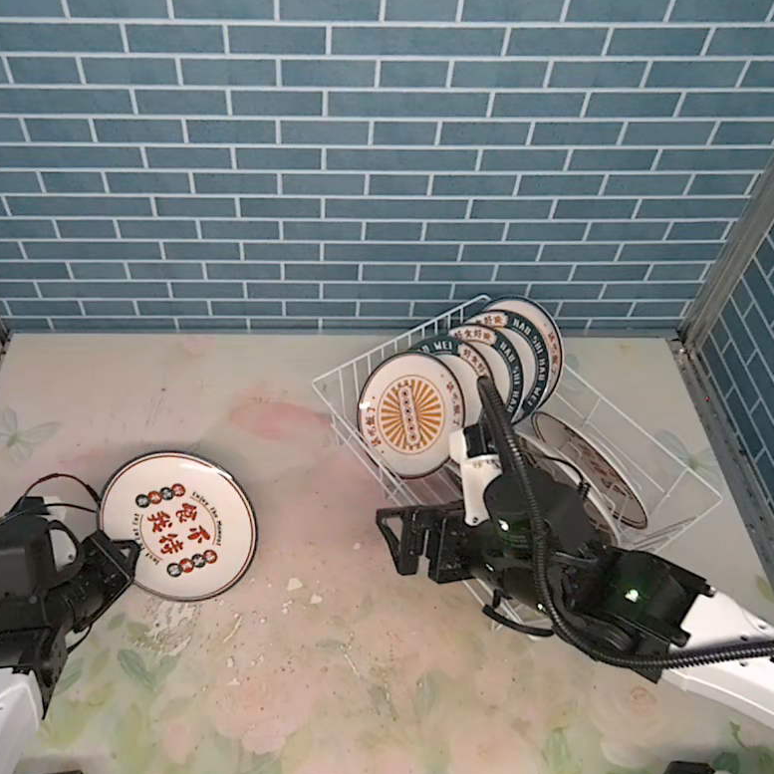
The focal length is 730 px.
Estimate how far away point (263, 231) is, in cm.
111.2
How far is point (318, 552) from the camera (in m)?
0.98
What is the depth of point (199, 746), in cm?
82.4
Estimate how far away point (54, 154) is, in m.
1.01
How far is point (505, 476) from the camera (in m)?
0.59
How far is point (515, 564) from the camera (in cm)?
58.2
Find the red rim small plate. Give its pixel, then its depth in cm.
(552, 335), 103.0 cm
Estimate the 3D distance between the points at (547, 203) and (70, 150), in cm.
68.2
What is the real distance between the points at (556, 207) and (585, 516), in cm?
66.1
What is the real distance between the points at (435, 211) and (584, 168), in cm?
21.3
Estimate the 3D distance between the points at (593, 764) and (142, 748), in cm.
50.5
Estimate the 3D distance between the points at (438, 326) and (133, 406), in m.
0.48
